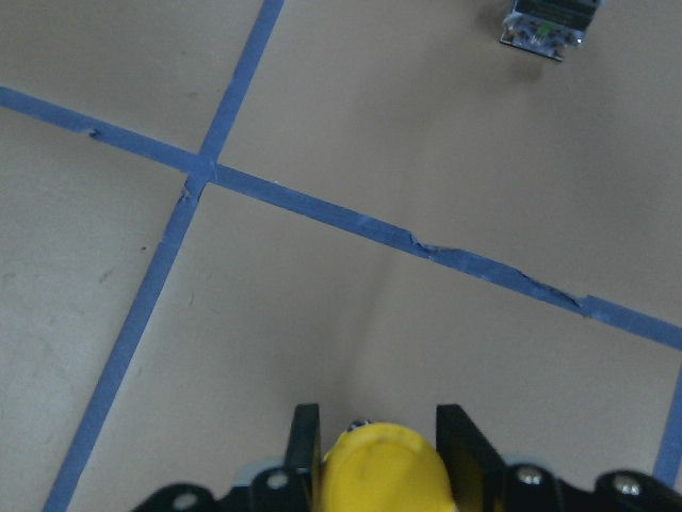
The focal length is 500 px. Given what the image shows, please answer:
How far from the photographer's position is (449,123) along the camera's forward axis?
0.23 m

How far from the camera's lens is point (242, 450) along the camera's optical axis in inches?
8.54

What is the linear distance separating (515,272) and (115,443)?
19.4 centimetres

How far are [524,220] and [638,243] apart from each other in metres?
0.05

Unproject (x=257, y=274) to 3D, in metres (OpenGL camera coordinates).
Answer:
(-0.039, -0.008, -0.228)

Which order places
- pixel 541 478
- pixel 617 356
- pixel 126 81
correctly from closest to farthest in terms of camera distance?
pixel 541 478 < pixel 617 356 < pixel 126 81

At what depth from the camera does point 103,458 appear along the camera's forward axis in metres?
0.22

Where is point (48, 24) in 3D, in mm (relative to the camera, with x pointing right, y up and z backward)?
(-150, 119, -251)

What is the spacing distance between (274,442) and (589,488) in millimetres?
143

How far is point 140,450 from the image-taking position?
219mm

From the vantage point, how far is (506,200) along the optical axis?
0.23 m

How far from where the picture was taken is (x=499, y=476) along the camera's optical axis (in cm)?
11.1

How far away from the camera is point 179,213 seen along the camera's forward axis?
23.4 centimetres

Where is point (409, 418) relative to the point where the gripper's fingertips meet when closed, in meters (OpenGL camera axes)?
(0.017, -0.012, -0.056)

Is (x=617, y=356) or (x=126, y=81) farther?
(x=126, y=81)

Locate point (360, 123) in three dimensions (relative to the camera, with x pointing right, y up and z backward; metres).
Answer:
(0.009, 0.064, -0.237)

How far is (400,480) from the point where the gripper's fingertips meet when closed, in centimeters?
2.0

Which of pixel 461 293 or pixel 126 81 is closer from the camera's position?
pixel 461 293

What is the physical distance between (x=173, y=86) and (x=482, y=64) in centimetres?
15.1

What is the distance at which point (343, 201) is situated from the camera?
232 mm

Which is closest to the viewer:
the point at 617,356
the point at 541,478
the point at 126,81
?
the point at 541,478

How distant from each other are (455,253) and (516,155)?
2.16 inches

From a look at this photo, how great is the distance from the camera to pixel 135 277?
0.754ft

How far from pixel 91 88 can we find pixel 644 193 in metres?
0.27

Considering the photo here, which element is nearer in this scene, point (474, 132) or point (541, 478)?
point (541, 478)

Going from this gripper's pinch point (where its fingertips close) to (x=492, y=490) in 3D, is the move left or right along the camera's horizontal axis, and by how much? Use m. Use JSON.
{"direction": "right", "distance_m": 0.021}

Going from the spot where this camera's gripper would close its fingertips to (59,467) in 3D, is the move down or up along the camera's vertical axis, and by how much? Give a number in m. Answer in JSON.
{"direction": "down", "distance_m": 0.036}
